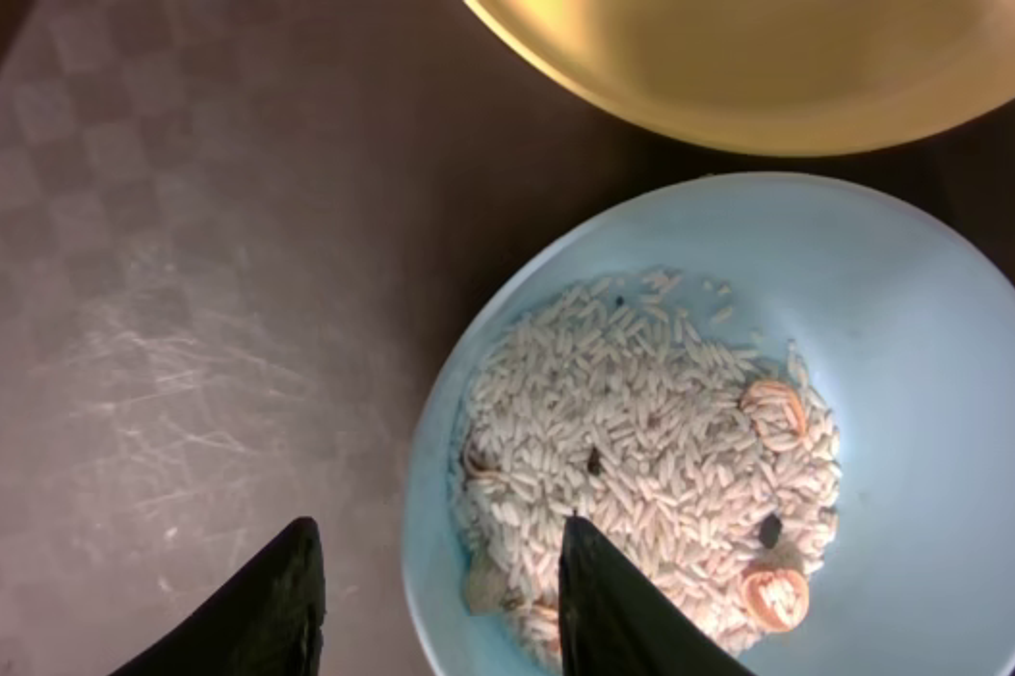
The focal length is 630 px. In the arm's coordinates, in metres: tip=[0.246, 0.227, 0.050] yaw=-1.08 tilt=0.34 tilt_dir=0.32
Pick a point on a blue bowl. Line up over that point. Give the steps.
Blue bowl: at (856, 278)
Spot straight below the gripper: (422, 491)
Error right in the picture ~ 0.089 m
Error up in the picture ~ 0.045 m
Picture right, in the arm's axes = (cos(yaw), sin(yaw)) = (cos(-1.08), sin(-1.08)) = (0.471, -0.882)
Picture up, in the arm's axes = (-sin(yaw), cos(yaw)) = (0.882, 0.471)
Move = error right * picture right + error up * picture up = 0.089 * (0.471, -0.882) + 0.045 * (0.882, 0.471) = (0.082, -0.057) m
Target = tip + move = (0.246, 0.227) + (0.082, -0.057) = (0.328, 0.170) m
Distance to move = sqrt(0.082**2 + (-0.057)**2) = 0.100 m
Already lined up (within 0.02 m)? 0.100 >= 0.02, so no
